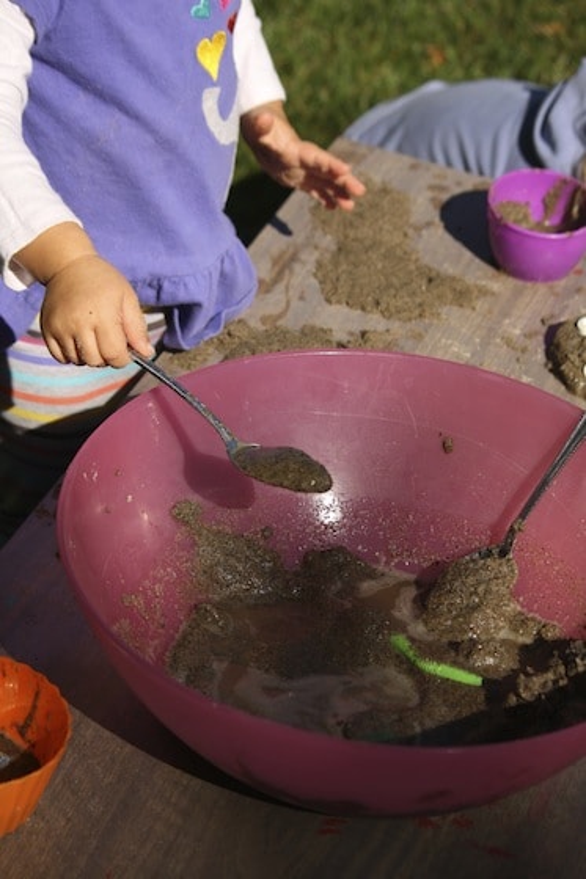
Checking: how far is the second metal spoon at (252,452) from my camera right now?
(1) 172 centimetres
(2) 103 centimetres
(2)
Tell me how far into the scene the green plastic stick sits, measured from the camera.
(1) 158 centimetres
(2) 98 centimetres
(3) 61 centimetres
(2)
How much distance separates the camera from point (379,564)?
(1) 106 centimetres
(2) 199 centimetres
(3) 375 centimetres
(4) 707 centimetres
(1)
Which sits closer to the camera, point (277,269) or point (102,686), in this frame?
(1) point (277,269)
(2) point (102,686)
(2)
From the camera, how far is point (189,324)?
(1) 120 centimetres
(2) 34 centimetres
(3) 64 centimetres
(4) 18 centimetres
(1)
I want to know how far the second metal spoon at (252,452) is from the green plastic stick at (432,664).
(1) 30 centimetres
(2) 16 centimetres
(2)
